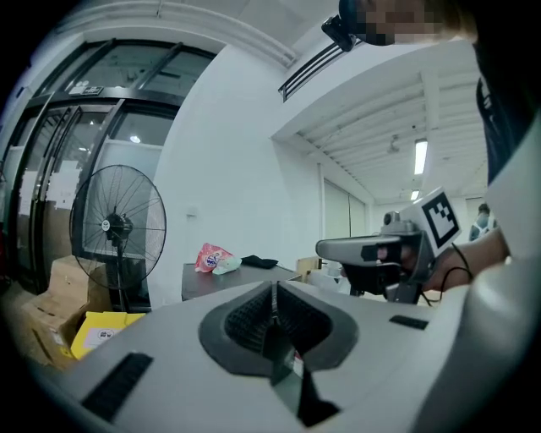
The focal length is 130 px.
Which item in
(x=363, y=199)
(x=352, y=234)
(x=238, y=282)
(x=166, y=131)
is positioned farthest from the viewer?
(x=363, y=199)

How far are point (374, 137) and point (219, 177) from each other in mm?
2505

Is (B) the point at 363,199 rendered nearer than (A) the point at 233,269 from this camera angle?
No

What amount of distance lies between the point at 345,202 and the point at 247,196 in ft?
9.975

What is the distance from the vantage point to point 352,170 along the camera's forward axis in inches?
111.21

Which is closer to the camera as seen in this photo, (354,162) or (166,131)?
(166,131)

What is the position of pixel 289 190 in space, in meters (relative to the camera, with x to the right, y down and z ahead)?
(0.249, -0.377, 1.805)

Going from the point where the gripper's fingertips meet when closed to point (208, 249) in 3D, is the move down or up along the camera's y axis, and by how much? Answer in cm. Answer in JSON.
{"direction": "down", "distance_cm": 15.5}

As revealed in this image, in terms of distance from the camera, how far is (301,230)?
1.886 m

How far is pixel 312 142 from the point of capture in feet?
6.919

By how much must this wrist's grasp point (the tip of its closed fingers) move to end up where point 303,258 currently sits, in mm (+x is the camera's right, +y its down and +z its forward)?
(454, 573, 1723)

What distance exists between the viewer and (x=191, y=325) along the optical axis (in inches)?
1.74

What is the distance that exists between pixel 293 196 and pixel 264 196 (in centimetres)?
52.9

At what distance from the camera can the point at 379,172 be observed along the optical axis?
2.637 meters

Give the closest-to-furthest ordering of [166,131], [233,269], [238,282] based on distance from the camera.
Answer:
1. [238,282]
2. [233,269]
3. [166,131]

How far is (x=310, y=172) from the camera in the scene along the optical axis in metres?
2.185

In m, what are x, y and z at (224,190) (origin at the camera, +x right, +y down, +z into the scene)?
(-0.489, -0.267, 1.242)

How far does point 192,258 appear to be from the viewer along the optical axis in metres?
1.010

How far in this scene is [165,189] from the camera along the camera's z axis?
910mm

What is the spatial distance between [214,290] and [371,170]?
378.9cm

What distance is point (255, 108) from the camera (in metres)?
1.532

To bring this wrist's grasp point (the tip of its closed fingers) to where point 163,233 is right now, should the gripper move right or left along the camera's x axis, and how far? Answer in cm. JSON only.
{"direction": "left", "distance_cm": 67.9}

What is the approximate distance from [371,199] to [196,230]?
223.10 inches

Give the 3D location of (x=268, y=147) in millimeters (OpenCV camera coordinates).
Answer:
(-53, -959, 1633)

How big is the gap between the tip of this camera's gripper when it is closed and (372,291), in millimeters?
137

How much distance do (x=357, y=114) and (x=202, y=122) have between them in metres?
2.003

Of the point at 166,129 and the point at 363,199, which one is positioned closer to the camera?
the point at 166,129
